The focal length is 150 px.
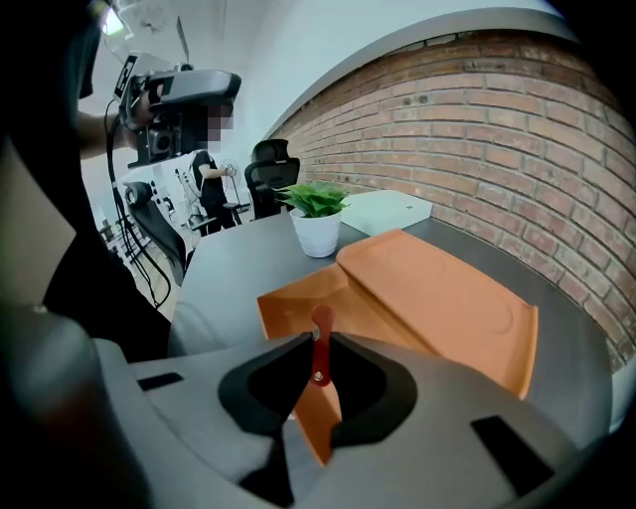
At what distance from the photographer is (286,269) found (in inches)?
12.50

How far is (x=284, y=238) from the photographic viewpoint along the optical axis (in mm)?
447

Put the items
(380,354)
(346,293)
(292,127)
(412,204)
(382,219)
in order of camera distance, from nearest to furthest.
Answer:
(380,354) → (346,293) → (382,219) → (412,204) → (292,127)

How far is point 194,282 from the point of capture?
300mm

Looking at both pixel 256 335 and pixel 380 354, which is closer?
pixel 380 354

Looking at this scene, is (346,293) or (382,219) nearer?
(346,293)

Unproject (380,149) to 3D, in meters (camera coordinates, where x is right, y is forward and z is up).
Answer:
(0.293, 0.592, 0.508)

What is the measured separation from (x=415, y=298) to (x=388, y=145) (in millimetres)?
711

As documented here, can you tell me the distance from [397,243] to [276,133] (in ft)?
7.405

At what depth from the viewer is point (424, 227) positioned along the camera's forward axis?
0.442m

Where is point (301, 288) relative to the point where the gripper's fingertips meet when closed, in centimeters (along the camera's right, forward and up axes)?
(-1.6, 10.0, 0.8)

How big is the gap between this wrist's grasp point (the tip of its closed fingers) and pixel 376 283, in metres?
0.100

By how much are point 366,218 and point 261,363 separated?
0.411 metres

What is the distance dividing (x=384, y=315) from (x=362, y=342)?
11.7 cm

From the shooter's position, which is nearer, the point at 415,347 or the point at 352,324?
the point at 415,347

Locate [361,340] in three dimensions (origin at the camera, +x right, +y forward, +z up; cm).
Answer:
(2.9, 9.0, -5.5)

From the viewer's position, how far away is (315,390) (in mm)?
133

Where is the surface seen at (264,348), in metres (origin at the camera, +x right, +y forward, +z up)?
(-0.030, 0.076, -0.052)

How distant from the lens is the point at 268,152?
94.0cm

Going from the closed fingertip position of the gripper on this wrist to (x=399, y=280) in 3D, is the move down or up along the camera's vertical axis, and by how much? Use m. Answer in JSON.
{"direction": "up", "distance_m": 0.024}

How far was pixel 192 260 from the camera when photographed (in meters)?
0.386

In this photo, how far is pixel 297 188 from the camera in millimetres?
273

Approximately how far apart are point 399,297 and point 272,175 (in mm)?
1198

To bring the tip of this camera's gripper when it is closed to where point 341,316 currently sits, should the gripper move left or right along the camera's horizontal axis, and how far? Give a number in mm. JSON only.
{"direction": "right", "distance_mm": 41}

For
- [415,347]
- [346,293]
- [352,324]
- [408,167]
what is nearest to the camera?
[415,347]

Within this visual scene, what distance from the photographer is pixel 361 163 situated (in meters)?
0.727
